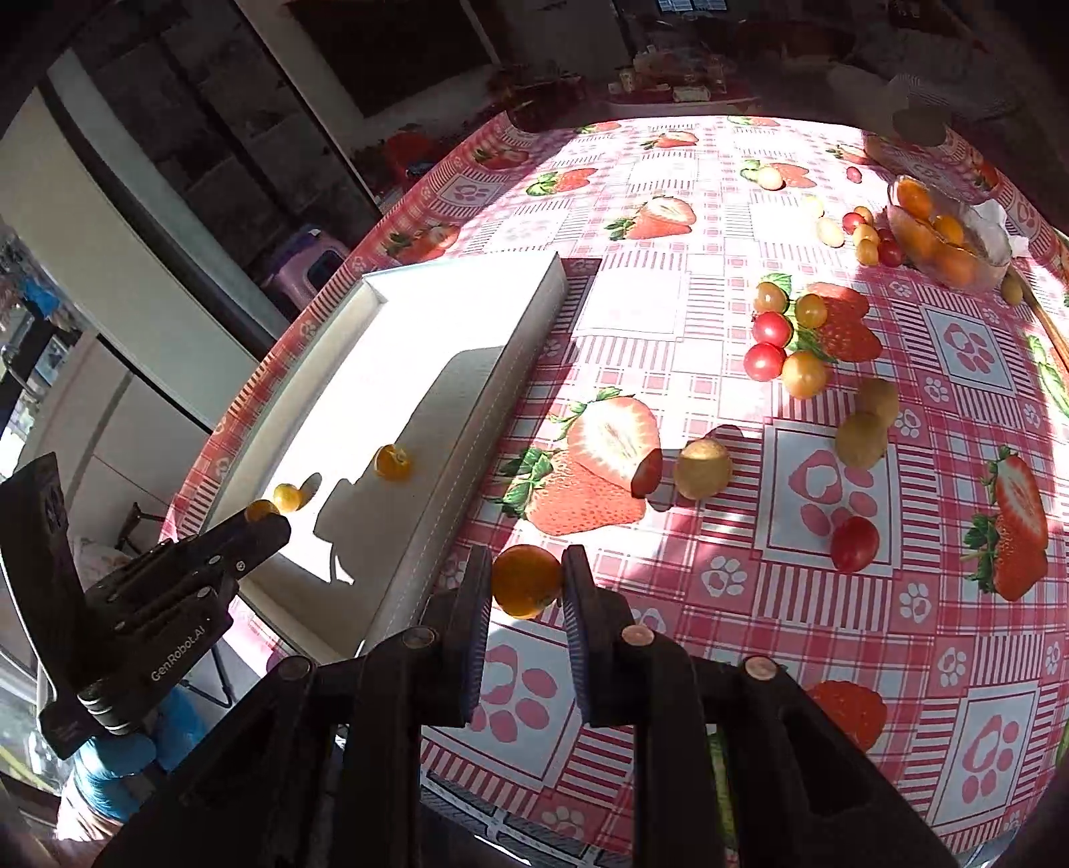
<question>If the robot pushed the orange fruit at (525, 577) sideways toward the red tomato at (855, 541), would it push to the right or left, as seen by the camera?</question>
<answer>right</answer>
<question>Which arrow key, left or right, moves a cursor on this image from the orange fruit at (525, 577) toward the red tomato at (855, 541)?</question>
<answer>right</answer>
